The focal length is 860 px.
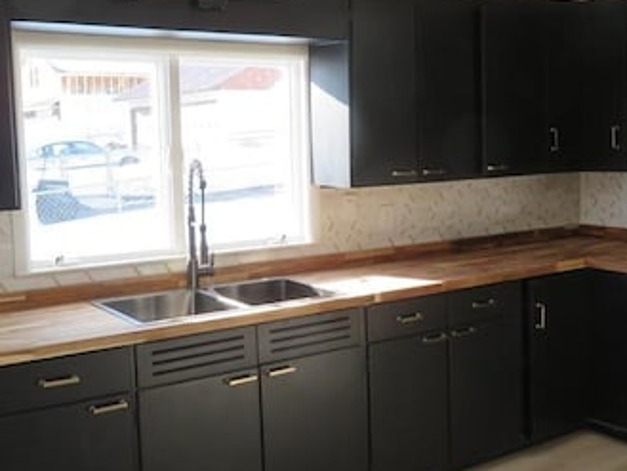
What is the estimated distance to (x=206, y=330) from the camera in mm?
3190

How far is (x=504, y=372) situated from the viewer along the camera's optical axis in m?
3.99

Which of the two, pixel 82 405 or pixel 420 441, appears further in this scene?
pixel 420 441

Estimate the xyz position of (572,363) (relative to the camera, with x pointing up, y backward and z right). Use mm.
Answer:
(-640, -4197, 1291)

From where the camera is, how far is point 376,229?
14.2ft

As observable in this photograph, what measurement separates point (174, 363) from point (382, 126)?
4.82ft

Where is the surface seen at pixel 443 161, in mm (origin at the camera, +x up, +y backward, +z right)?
(360, -4115, 627)

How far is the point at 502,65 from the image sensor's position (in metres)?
4.25

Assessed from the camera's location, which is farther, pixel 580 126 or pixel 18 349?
pixel 580 126

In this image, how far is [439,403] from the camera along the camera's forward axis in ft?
12.4

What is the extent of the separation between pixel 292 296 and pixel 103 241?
2.68 feet

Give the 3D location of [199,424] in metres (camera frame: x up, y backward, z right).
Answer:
(-0.68, -3.22, -0.40)

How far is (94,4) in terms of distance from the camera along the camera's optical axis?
3.22 metres

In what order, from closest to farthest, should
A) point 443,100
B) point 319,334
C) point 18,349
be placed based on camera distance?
point 18,349 → point 319,334 → point 443,100

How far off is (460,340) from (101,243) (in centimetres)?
159

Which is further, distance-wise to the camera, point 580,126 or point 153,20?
point 580,126

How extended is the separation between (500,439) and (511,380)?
278mm

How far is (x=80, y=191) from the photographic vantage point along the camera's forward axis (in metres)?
3.67

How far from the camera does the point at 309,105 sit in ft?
13.5

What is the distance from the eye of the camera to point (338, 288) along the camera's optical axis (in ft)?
12.1

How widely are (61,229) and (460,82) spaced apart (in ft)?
6.35

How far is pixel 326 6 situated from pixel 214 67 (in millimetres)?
578

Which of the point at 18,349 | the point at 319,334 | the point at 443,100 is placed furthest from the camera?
the point at 443,100
